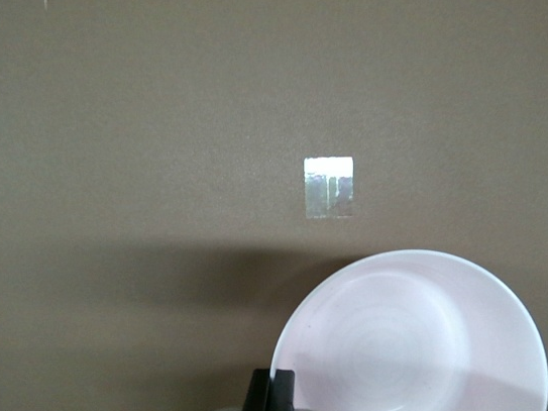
> For a person standing where the camera is and facing the same way, which hand, right or left, is nearer to the white bowl at <413, 345>?
Right.
> If the goal is to get the white bowl at <413, 345> nearer the photo's vertical midline, should I tap its left or right side?
Right.
